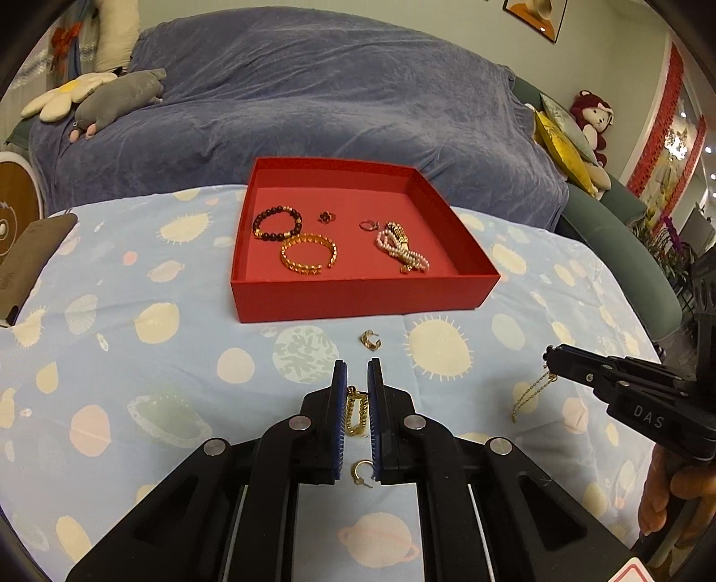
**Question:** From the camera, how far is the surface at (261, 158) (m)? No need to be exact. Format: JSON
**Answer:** {"result_m": 0.32}

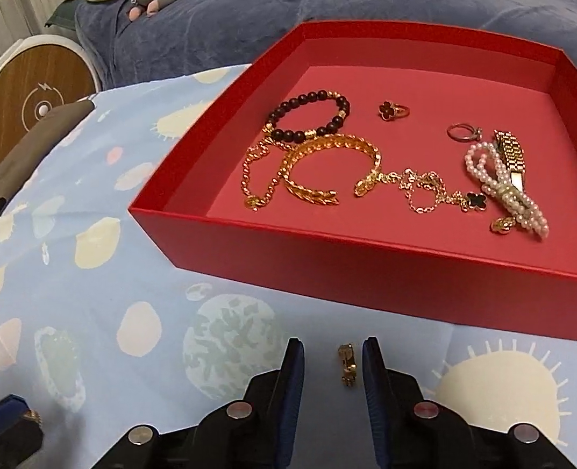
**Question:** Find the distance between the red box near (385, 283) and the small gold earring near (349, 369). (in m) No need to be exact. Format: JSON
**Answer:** {"result_m": 0.04}

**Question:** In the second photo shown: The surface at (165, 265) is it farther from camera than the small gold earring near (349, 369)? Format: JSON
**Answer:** {"result": true}

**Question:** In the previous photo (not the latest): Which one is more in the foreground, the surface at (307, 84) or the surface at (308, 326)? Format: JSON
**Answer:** {"result": "surface at (308, 326)"}

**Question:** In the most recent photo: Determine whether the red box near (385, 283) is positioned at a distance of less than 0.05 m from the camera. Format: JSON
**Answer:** {"result": false}

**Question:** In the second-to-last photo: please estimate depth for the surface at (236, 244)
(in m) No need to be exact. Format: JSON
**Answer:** {"result_m": 0.21}

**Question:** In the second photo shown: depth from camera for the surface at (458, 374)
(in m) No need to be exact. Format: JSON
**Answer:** {"result_m": 0.11}

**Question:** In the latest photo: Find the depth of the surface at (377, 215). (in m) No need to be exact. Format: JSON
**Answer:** {"result_m": 0.17}

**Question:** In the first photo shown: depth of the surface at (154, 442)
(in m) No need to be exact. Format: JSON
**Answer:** {"result_m": 0.13}

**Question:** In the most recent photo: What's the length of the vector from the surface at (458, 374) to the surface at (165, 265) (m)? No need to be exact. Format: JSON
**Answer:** {"result_m": 0.16}

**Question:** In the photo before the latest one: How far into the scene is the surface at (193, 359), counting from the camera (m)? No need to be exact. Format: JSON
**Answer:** {"result_m": 0.18}

